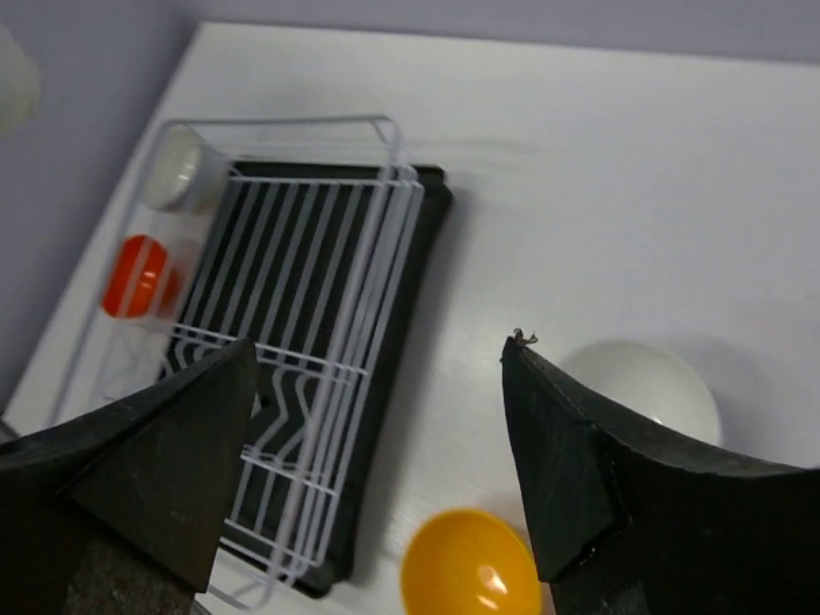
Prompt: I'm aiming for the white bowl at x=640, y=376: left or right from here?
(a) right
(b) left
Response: a

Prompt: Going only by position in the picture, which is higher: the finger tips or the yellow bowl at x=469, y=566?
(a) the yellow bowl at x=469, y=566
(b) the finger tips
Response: b

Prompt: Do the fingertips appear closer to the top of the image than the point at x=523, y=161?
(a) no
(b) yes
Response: a

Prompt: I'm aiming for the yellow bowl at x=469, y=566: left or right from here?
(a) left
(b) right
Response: b

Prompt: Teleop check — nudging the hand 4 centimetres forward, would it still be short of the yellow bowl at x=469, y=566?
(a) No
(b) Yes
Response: a

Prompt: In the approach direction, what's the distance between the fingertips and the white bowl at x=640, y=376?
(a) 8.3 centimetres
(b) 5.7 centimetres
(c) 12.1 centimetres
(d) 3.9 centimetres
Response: c

